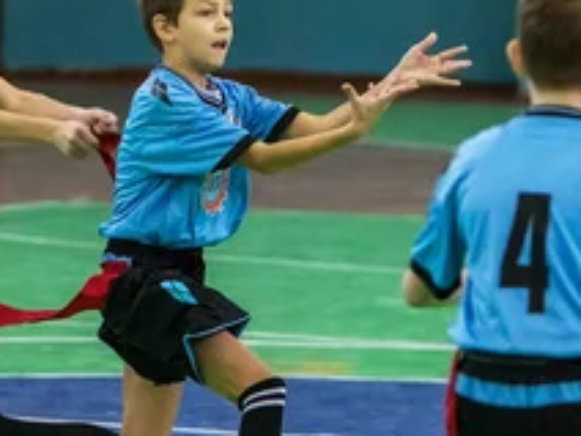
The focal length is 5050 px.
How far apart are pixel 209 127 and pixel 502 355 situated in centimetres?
382

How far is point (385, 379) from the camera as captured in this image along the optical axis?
20.2 metres

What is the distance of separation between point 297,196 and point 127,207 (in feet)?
60.5

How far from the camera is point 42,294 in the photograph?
2415 cm

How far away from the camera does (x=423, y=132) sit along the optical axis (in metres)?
39.5

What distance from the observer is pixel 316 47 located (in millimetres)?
46942

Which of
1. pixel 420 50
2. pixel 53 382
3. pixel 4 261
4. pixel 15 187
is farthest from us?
pixel 15 187

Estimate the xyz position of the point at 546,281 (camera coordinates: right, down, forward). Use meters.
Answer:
(0.49, 0.12, 9.71)

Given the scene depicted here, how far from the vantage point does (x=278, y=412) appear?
44.8 ft

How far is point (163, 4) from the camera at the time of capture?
13813 mm

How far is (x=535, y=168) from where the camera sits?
9753 mm

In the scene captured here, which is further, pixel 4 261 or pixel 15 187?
pixel 15 187

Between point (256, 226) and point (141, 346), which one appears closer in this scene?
point (141, 346)

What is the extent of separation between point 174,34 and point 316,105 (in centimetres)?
2875

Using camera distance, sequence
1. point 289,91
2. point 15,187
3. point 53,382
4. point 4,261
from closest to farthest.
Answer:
point 53,382 → point 4,261 → point 15,187 → point 289,91

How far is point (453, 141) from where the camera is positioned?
38596 mm

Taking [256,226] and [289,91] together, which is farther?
[289,91]

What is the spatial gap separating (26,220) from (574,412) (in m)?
19.9

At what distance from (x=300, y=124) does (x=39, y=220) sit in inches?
613

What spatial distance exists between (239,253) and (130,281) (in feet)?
44.3

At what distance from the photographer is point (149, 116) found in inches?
535

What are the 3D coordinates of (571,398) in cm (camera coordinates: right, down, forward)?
(54, 35, 971)

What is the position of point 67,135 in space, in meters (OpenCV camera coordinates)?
(-0.59, -0.22, 13.35)
